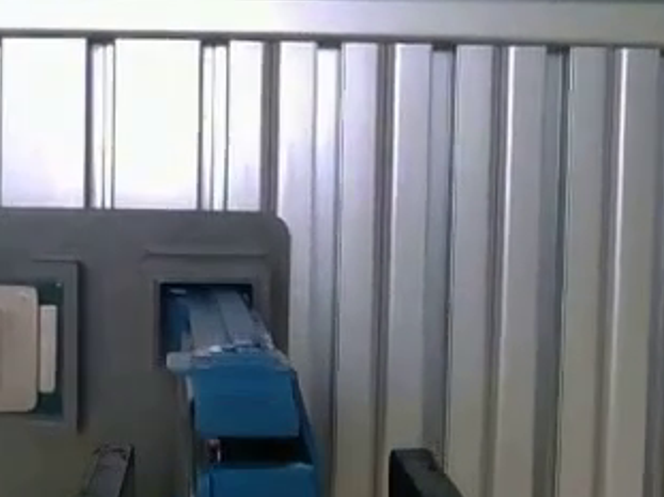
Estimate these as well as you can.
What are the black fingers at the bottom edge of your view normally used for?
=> They are normally used for grasping and holding objects.
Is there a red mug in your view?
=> No, there is no red mug in view.
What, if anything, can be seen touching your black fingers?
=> Nothing visible
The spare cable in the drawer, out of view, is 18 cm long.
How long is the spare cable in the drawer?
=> 18 cm
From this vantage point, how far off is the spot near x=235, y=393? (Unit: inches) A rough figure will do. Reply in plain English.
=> From where the picture was taken, the spot near x=235, y=393 is about 5 inches away.
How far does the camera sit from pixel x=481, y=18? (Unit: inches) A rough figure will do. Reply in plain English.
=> The z-distance from the camera to pixel x=481, y=18 is 12 inches.
